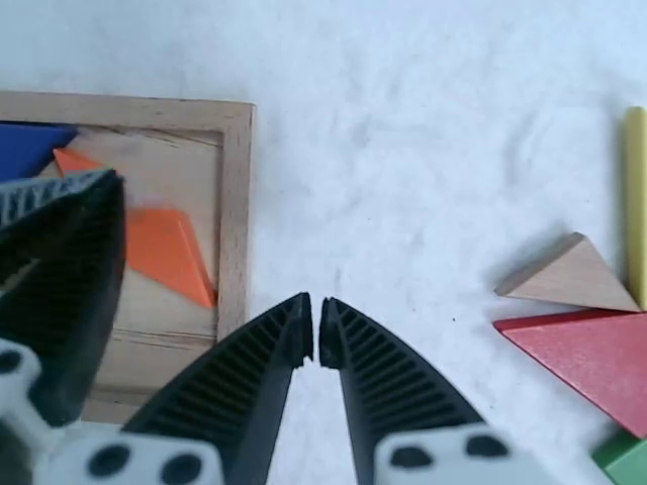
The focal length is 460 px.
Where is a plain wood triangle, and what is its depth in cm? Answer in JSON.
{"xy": [565, 279], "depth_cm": 15.1}
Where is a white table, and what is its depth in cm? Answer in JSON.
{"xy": [405, 153], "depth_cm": 15.5}
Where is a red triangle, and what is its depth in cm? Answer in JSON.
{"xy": [597, 353], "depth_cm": 15.6}
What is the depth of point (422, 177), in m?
0.157
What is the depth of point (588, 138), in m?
0.150
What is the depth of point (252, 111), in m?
0.153
